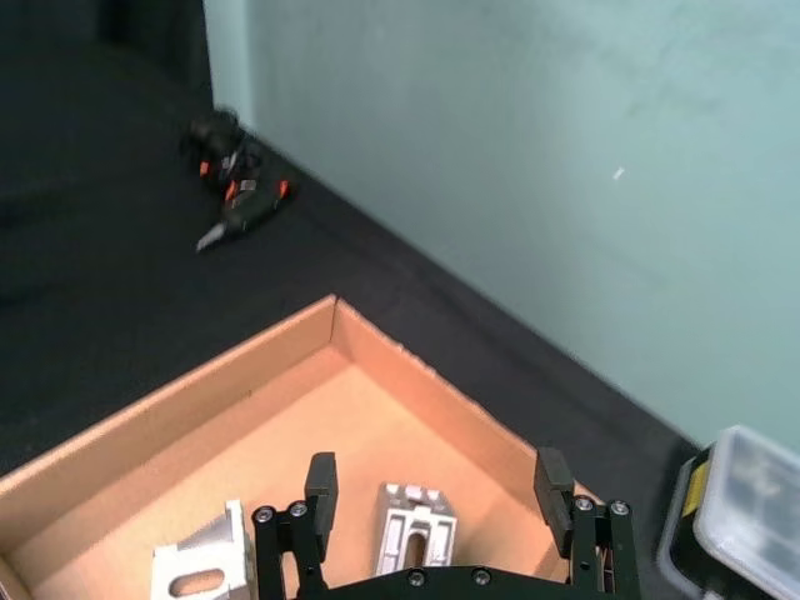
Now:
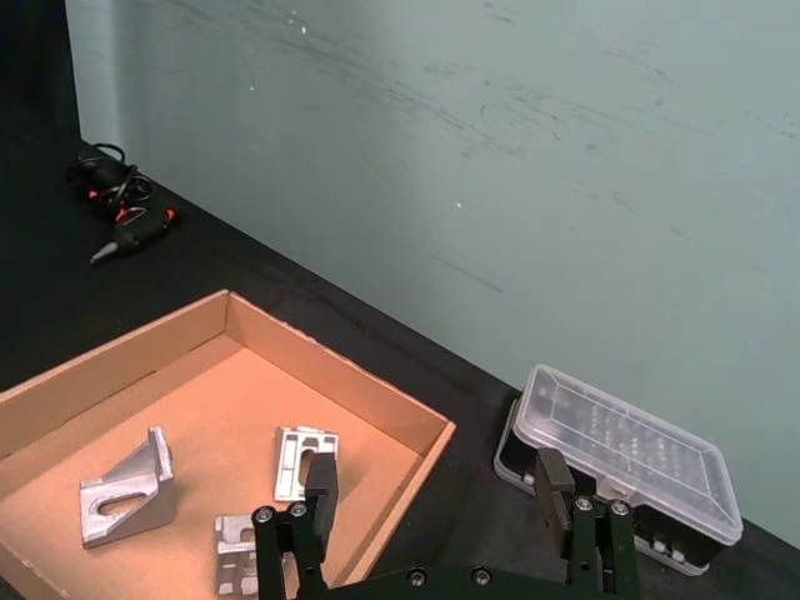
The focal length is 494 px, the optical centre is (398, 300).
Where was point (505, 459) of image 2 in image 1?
[677, 558]
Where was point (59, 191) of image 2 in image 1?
[176, 161]
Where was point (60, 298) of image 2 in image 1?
[163, 293]
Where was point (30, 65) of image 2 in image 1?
[166, 16]
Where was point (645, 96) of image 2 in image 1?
out of view
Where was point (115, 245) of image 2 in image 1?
[222, 229]
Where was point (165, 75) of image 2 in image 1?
[292, 17]
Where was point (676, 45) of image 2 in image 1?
out of view
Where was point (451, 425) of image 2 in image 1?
hidden
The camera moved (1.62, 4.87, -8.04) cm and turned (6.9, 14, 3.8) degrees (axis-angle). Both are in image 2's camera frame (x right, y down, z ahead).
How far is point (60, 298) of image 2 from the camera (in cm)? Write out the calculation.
Match in image 1: (163, 293)
Lens distortion: small
With the camera's turn undone = (163, 293) rotated by (-6.9, -14, -3.8) degrees = (-9, 380)
Disparity in y = 380 - 298 = 82 px
Pixels from centre = 380 - 300 = 80 px
Depth = (focal length × move down - pixels from centre × move ahead) / disparity = (494 × 4.87 - 80 × (-8.04)) / 82 = (2405.78 - (-643.2)) / 82 = 3048.98 / 82 = 37.2 cm
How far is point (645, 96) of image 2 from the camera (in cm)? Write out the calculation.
Match in image 1: out of view, so can't triangulate
Depth ≈ 54.4 cm
